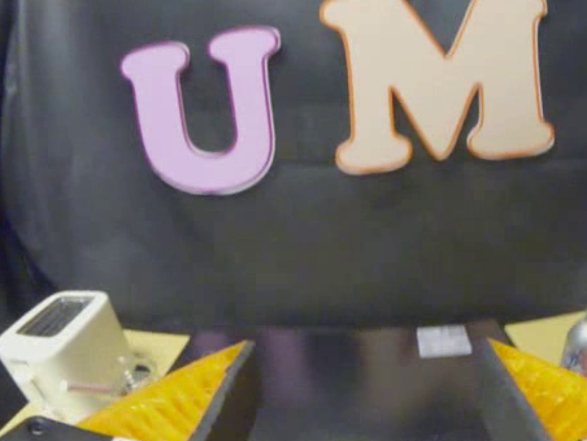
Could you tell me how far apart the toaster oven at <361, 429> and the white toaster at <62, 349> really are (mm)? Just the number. 367
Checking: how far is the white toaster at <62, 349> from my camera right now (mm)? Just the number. 442
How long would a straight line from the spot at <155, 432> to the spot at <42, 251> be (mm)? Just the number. 909
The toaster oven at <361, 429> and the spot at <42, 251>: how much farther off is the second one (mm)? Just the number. 548
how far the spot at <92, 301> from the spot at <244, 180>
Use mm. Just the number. 329
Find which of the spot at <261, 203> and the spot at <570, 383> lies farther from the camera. spot at <261, 203>
